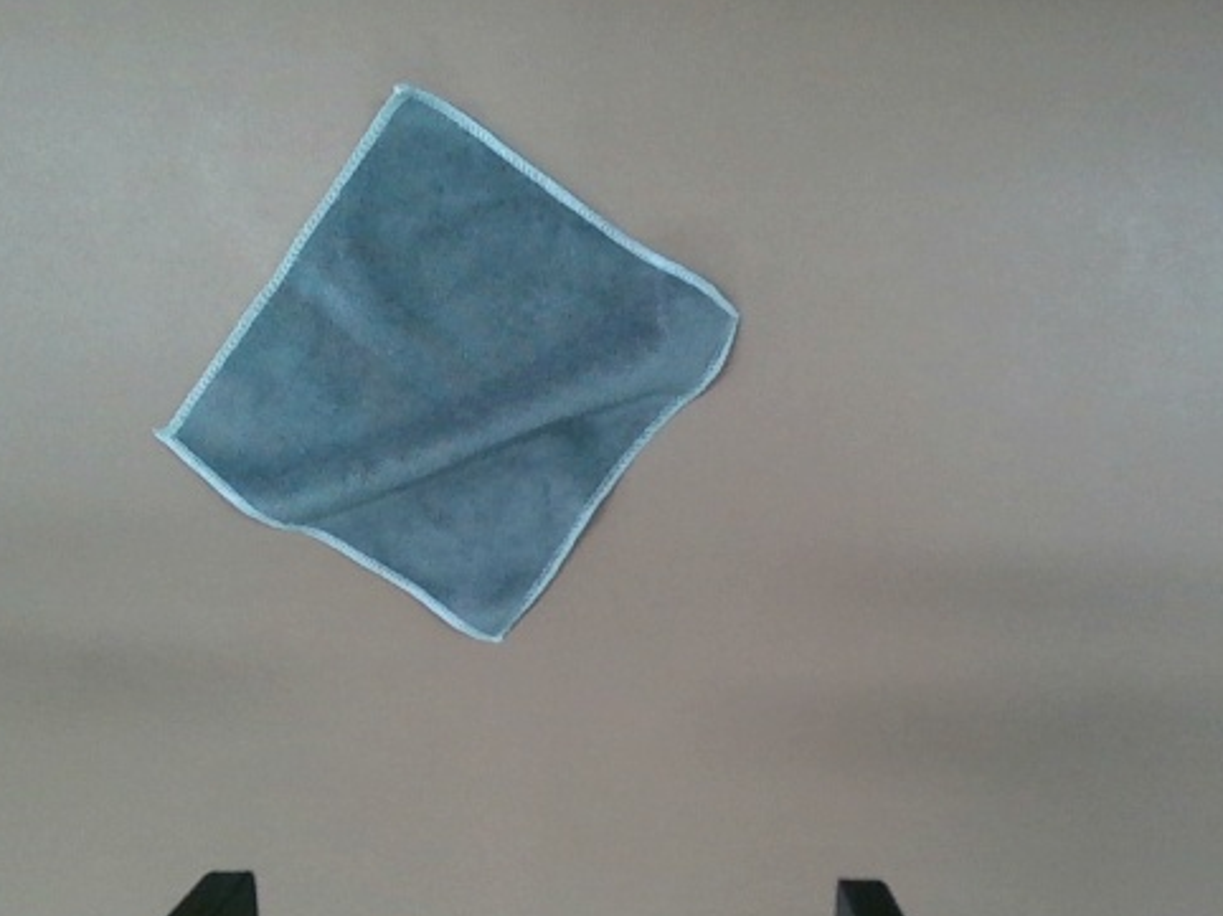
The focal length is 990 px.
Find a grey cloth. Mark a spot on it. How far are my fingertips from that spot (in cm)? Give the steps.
Where the fingertips would meet: at (555, 899), depth ≈ 16.4 cm
Grey cloth: at (457, 359), depth ≈ 53.4 cm
Forward = object depth - fingertip depth = 53.4 - 16.4 = 37.0 cm
Right of the fingertips ≈ -7.8 cm
Down from the fingertips ≈ -15.9 cm
Distance = √(forward² + right² + down²) = √(37.0² + (-7.8)² + (-15.9)²) = 41.0 cm
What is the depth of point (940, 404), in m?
0.53
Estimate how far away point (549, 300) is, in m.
0.53
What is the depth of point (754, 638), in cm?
55.8
